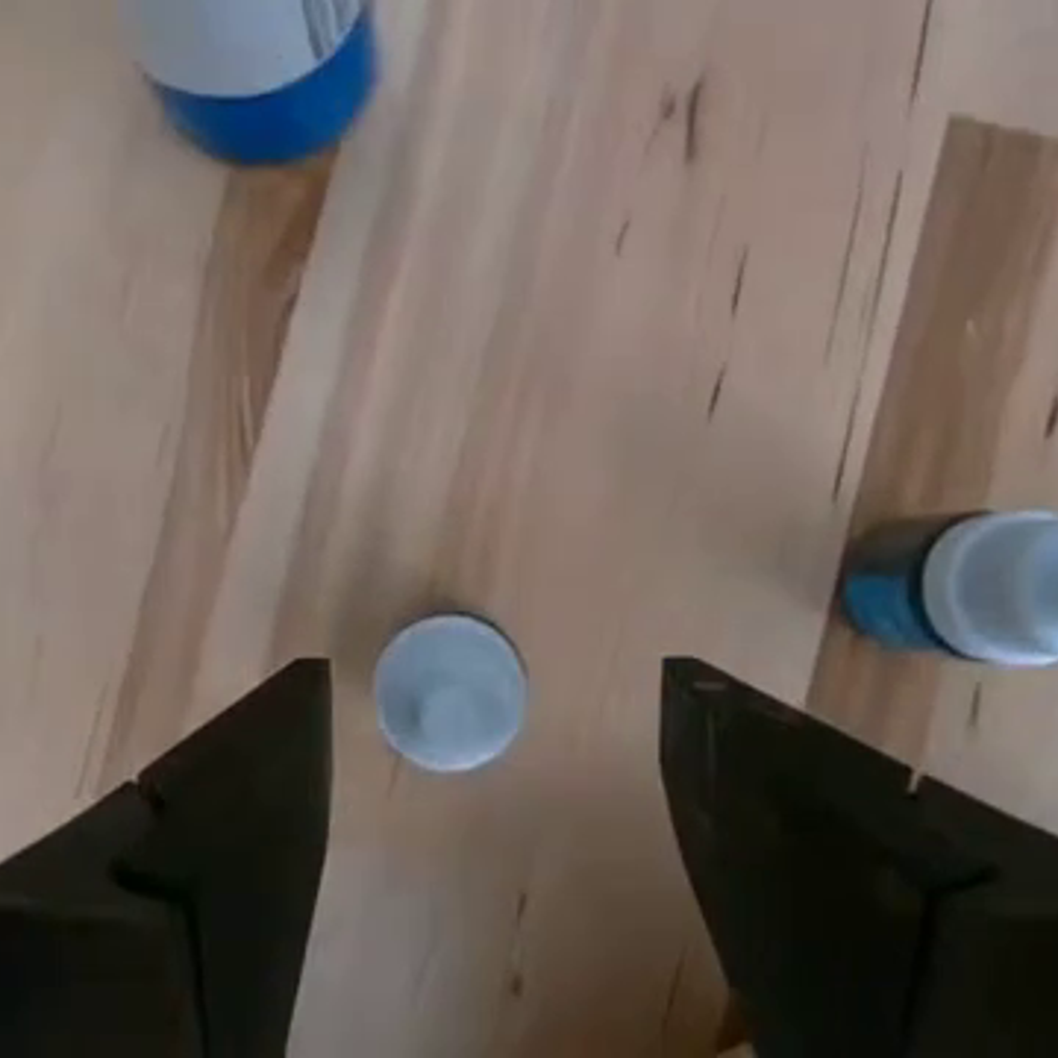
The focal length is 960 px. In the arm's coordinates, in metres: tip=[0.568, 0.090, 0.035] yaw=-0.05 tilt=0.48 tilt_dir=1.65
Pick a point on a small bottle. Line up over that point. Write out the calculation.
Small bottle: pixel (1024, 589)
Going straight down, the gripper lands at: (504, 687)
Gap right in the picture: about 0.054 m
Gap up in the picture: about 0.012 m
Picture right, in the arm's axes = (cos(yaw), sin(yaw)) = (cos(-0.05), sin(-0.05)) = (0.999, -0.050)
Picture up, in the arm's axes = (-sin(yaw), cos(yaw)) = (0.050, 0.999)
Move = gap right * picture right + gap up * picture up = 0.054 * (0.999, -0.050) + 0.012 * (0.050, 0.999) = (0.055, 0.009) m
New position = tip + move = (0.568, 0.090) + (0.055, 0.009) = (0.623, 0.099) m
Distance to move = sqrt(0.055^2 + 0.009^2) = 0.056 m
Already lined up (within 0.02 m)? 0.056 >= 0.02, so no
